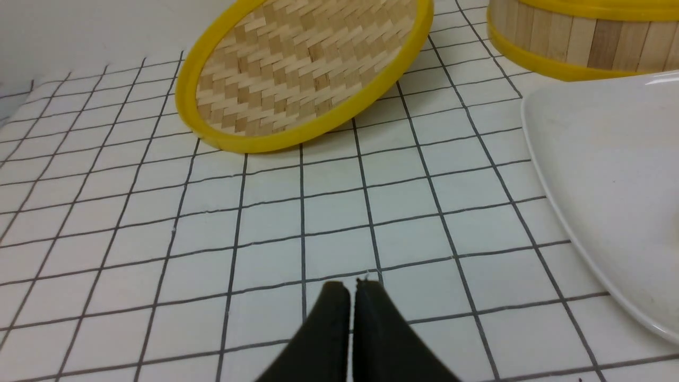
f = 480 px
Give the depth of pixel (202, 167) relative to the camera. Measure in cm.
38.6
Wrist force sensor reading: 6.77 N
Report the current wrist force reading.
6.77 N
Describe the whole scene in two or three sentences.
A white surface marked with a black grid holds a round woven lid with a yellow rim, tilted at the back, and part of a matching round container at the top right. A white plate is partly in view on the right. The dark gripper reaches in from the bottom edge.
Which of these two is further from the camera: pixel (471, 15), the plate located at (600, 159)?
pixel (471, 15)
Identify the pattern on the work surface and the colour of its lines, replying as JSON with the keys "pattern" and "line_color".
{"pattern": "grid", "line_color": "black"}
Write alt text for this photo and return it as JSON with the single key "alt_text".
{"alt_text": "Gripper view of a white gridded surface with a yellow-rimmed woven lid, a matching round container and a white plate."}
